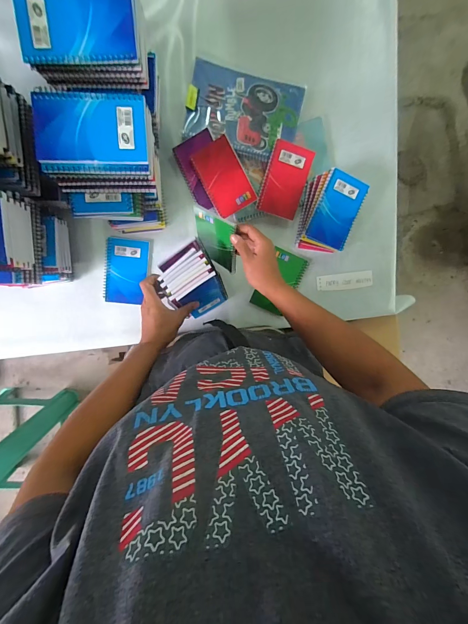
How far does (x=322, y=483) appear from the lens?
174mm

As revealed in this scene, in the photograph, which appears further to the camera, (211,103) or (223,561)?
(211,103)

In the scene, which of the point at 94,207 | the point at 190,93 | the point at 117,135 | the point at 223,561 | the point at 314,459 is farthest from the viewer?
the point at 190,93

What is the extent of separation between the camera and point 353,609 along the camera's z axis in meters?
0.129

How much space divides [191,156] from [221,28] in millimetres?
250

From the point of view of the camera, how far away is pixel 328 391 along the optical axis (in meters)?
0.262

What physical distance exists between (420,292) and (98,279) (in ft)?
5.300

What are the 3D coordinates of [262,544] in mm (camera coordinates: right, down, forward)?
(17, 136, 164)

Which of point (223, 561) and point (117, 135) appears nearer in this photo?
point (223, 561)

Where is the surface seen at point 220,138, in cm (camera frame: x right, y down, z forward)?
(-2.5, -32.4, 52.7)

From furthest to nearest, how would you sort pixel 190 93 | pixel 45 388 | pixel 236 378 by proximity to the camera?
1. pixel 45 388
2. pixel 190 93
3. pixel 236 378

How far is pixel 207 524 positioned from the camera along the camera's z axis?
174 millimetres

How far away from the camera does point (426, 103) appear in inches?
53.03

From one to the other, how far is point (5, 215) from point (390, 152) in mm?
683

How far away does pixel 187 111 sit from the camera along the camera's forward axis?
537mm

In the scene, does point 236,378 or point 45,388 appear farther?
point 45,388

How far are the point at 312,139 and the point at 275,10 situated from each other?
254 millimetres

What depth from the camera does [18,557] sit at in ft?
0.644

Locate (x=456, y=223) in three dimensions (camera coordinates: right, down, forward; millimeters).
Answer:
(1149, -458, 1451)

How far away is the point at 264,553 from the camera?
16.0 cm

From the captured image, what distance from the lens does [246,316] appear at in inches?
23.75

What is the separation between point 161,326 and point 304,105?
50.4 cm

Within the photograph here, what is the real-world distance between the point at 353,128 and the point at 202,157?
30.6 centimetres
